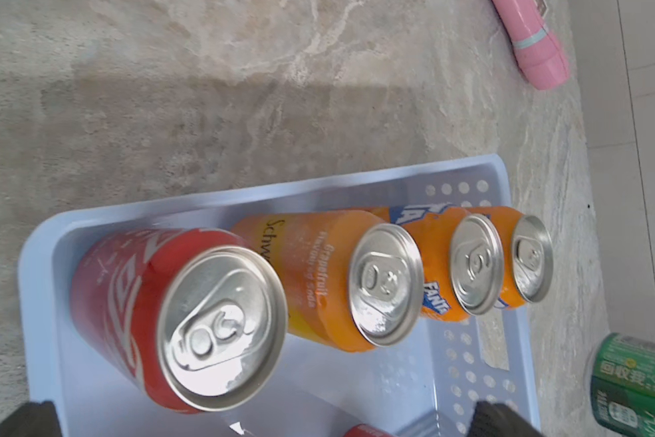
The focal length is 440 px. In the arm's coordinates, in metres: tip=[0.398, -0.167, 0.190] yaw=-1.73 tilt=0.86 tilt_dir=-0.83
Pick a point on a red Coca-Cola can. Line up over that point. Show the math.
Red Coca-Cola can: at (169, 320)
Where the gripper would land: (155, 359)
Error right in the picture ≈ 0.004 m
Error up in the picture ≈ 0.012 m
Picture right, in the arm's axes = (cos(yaw), sin(yaw)) = (cos(-1.73), sin(-1.73)) = (-0.159, -0.987)
Picture up, in the arm's axes = (-sin(yaw), cos(yaw)) = (0.987, -0.159)
Move = error right × picture right + error up × picture up = 0.004 × (-0.159, -0.987) + 0.012 × (0.987, -0.159) = (0.011, -0.006) m
Target = tip + move = (0.398, -0.167) + (0.011, -0.006) = (0.409, -0.173) m
Distance to move = √(0.011² + (-0.006)²) = 0.013 m
Already lined up (within 0.02 m)? 0.013 < 0.02, so yes
